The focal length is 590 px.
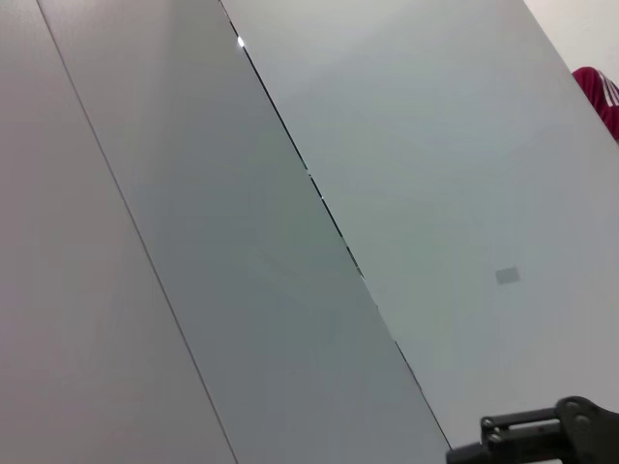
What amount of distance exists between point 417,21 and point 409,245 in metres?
0.341

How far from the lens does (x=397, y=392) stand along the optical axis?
0.888m

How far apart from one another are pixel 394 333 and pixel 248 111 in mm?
427

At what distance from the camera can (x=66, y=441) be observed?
48.0 centimetres

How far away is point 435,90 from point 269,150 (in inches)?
10.71

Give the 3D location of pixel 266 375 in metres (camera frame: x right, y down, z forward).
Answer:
(-0.043, 0.167, 0.698)

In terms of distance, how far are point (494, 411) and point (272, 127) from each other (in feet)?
1.837

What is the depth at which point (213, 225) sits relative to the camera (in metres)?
0.769

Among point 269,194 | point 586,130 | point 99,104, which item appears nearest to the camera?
point 99,104

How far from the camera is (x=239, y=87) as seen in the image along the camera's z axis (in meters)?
0.945

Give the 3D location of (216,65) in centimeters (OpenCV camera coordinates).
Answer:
(-13.5, -26.4, 92.2)

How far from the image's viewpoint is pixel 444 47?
2.894 feet

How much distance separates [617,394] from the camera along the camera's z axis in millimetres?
792

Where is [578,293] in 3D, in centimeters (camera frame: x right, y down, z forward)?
(37.6, 8.0, 81.1)

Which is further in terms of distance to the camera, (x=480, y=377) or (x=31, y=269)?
(x=480, y=377)

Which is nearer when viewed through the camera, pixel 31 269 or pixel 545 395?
pixel 31 269

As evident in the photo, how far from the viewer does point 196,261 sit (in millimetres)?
711

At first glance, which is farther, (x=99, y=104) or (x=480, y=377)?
(x=480, y=377)

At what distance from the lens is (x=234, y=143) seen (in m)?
0.878

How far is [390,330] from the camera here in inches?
37.78

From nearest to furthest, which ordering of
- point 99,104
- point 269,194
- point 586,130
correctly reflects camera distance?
point 99,104 < point 586,130 < point 269,194

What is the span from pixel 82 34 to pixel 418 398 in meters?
0.701

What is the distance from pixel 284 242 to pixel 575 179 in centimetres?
41.1
